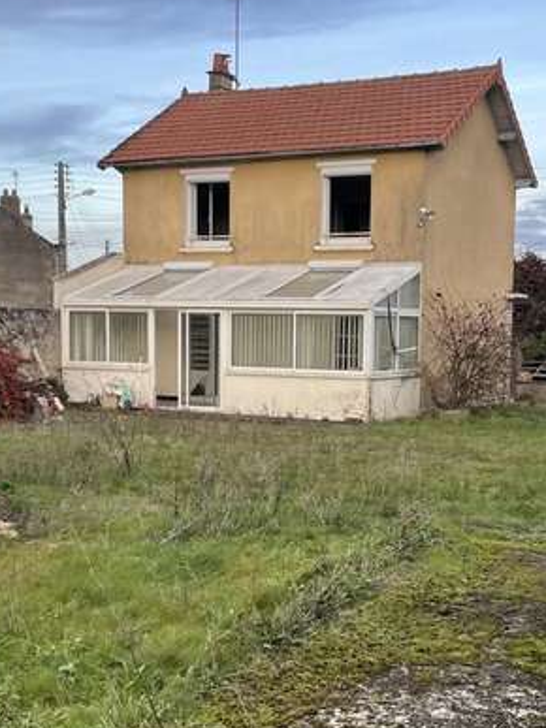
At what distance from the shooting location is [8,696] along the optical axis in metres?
4.22

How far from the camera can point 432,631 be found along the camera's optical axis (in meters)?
5.19

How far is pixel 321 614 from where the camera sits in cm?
548

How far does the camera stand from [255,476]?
1052 centimetres

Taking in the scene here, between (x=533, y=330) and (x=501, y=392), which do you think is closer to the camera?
(x=501, y=392)

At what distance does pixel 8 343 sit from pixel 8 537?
2.83 metres

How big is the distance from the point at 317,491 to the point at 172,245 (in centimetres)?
1556

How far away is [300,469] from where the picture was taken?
1126 centimetres

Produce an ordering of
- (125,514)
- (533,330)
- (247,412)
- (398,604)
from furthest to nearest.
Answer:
(533,330) > (247,412) > (125,514) > (398,604)

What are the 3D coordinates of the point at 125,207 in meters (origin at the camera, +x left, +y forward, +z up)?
(3.44, 24.92, 3.63)

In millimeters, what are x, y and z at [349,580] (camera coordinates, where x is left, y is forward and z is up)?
(-453, 6045, -1286)

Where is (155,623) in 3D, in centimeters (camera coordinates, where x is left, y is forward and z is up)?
(61, 534, -135)

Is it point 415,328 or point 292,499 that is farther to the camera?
point 415,328

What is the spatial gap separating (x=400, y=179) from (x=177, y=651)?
17432mm

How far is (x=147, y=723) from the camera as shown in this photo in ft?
12.9

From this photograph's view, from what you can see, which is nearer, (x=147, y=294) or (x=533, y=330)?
(x=147, y=294)

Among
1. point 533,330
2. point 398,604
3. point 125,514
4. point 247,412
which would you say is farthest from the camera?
point 533,330

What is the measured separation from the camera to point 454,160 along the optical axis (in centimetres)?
2197

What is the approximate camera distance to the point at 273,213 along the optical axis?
74.9 ft

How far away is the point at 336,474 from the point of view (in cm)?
1082

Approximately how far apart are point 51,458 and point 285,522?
4.98m

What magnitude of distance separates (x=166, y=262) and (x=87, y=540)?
17148mm

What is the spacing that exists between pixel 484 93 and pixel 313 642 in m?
19.4
